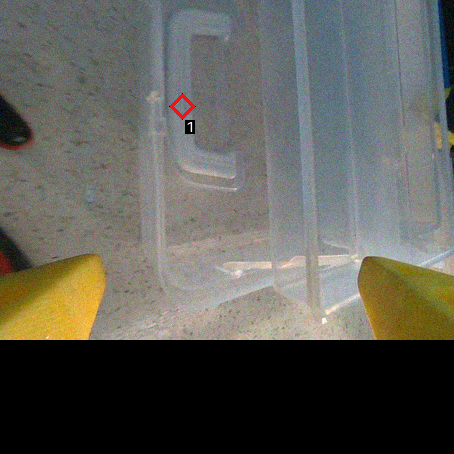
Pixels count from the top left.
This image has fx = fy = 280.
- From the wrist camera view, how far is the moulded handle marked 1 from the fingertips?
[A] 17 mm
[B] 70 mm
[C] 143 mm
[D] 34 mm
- [C] 143 mm
